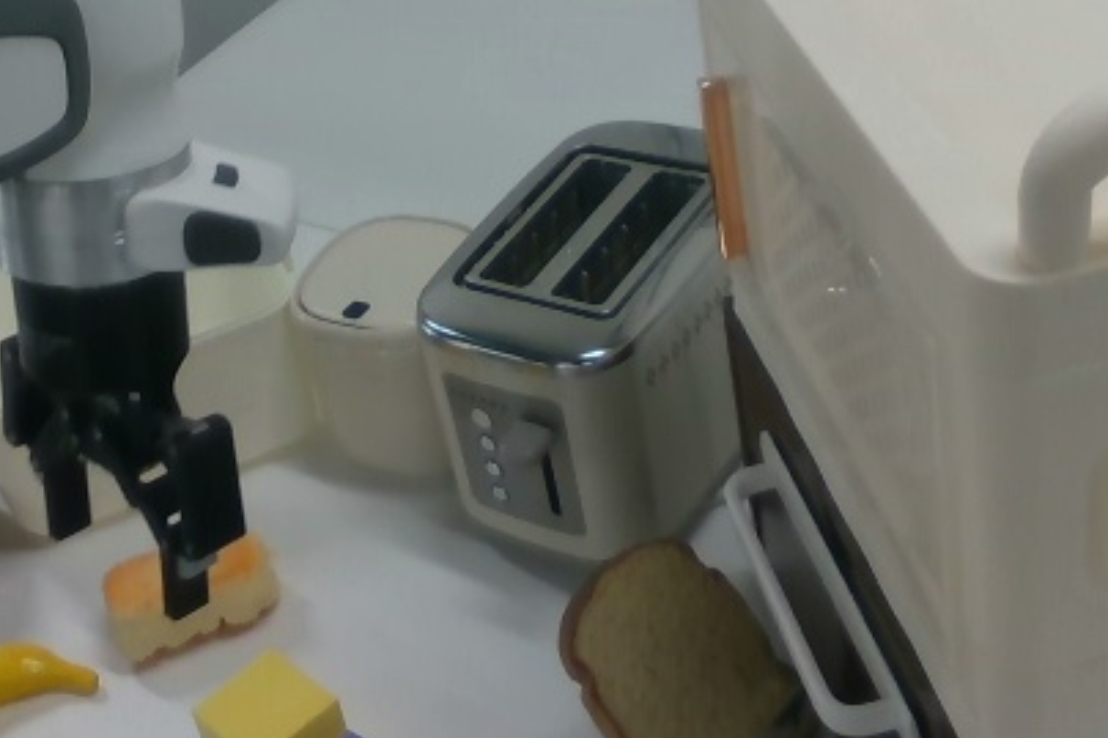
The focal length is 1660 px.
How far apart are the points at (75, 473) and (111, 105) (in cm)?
23.0
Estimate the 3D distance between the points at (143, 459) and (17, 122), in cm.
19.0
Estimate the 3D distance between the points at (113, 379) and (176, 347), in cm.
3.2
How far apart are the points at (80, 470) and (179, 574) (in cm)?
9.4
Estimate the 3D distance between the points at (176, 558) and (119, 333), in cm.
11.2
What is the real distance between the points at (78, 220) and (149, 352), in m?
0.07
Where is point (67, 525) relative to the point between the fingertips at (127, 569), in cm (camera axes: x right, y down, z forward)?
-3.3, -1.6, 2.3
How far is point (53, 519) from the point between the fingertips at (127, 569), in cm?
4.6
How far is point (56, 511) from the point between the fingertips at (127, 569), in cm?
4.7
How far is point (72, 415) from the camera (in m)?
0.75
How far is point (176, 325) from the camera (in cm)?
71.9
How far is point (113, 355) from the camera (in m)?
0.70
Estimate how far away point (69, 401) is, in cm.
74.8
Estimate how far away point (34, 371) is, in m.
0.71
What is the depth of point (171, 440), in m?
0.70
